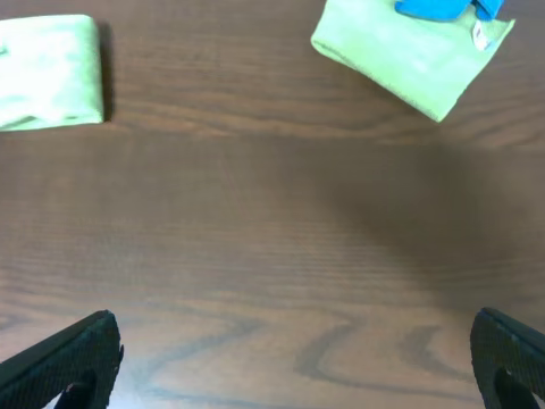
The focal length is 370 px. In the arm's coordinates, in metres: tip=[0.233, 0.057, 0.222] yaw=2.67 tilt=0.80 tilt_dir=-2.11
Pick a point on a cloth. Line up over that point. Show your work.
Cloth: at (26, 58)
Where the gripper would land: (271, 343)
Gap right in the picture ≈ -0.243 m
Gap up in the picture ≈ 0.254 m
Picture right, in the arm's axes = (cos(yaw), sin(yaw)) = (cos(2.67), sin(2.67)) = (-0.891, 0.454)
Picture up, in the arm's axes = (-sin(yaw), cos(yaw)) = (-0.454, -0.891)
Move = gap right × picture right + gap up × picture up = -0.243 × (-0.891, 0.454) + 0.254 × (-0.454, -0.891) = (0.101, -0.337) m
Goal = tip + move = (0.233, 0.057) + (0.101, -0.337) = (0.334, -0.280) m
Length of the move = √(0.101² + (-0.337)²) = 0.352 m
Already lined up (within 0.02 m)? 0.352 ≥ 0.02, so no
